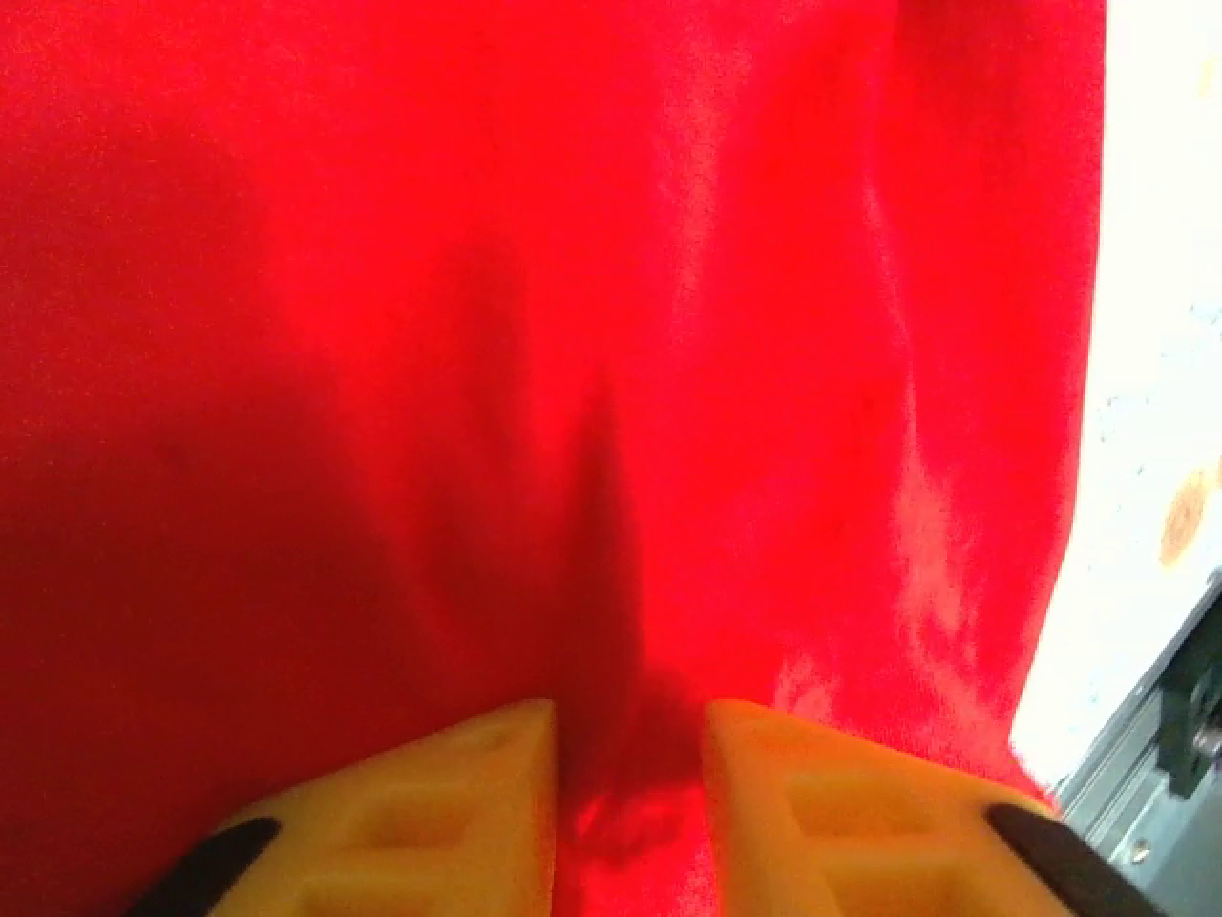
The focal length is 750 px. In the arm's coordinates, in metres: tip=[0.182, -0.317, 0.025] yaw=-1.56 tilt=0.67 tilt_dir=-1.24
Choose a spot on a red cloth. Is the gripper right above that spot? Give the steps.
Red cloth: at (608, 358)
Going straight down, the gripper lands at: (628, 729)
Offset right in the picture ≈ 0.002 m
Offset up in the picture ≈ 0.046 m
Picture right, in the arm's axes = (cos(yaw), sin(yaw)) = (cos(-1.56), sin(-1.56)) = (0.011, -1.000)
Picture up, in the arm's axes = (-sin(yaw), cos(yaw)) = (1.000, 0.011)
Move = offset right * picture right + offset up * picture up = 0.002 * (0.011, -1.000) + 0.046 * (1.000, 0.011) = (0.046, -0.001) m
New position = tip + move = (0.182, -0.317) + (0.046, -0.001) = (0.228, -0.318) m
Distance to move = sqrt(0.046^2 + (-0.001)^2) = 0.046 m
Lined up (within 0.02 m)? 0.046 >= 0.02, so no
